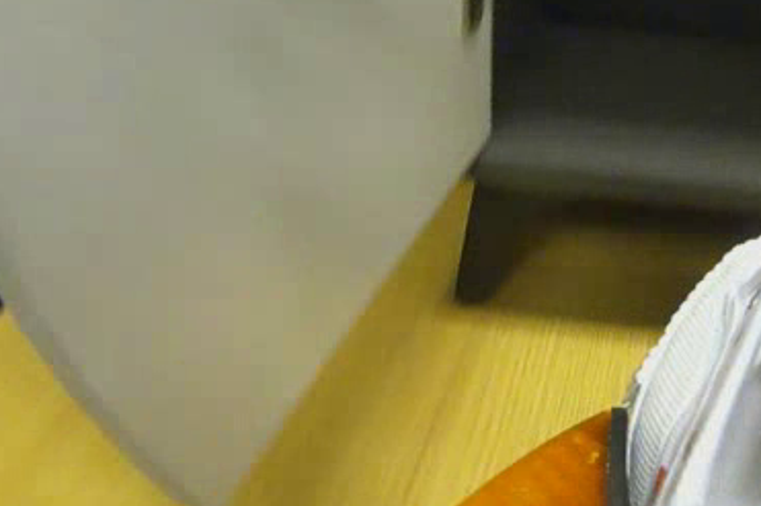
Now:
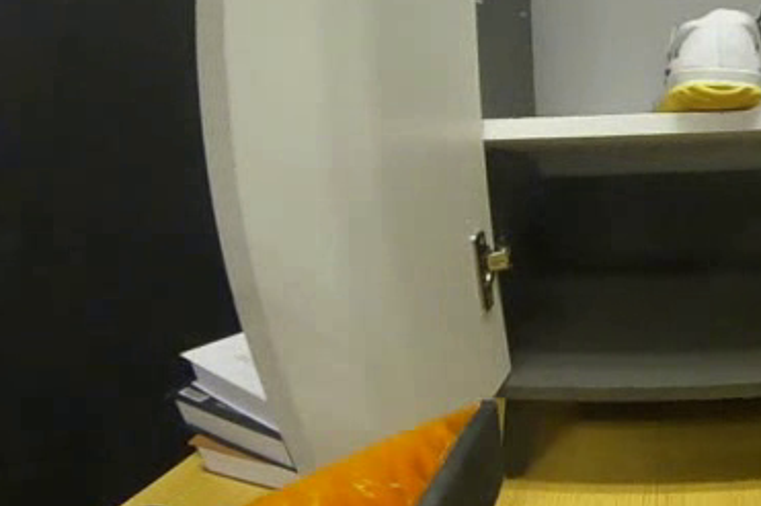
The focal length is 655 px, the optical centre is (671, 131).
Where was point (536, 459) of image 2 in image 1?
[503, 281]
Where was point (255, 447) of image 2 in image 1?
hidden
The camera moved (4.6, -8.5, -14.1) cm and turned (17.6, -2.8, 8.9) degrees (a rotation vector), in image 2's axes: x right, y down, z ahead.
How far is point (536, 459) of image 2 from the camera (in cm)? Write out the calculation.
Match in image 1: (503, 281)
Lens distortion: too large to triangulate
Depth ≈ 47.8 cm
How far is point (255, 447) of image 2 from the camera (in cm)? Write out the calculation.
Match in image 1: hidden, so can't triangulate
Depth ≈ 40.0 cm
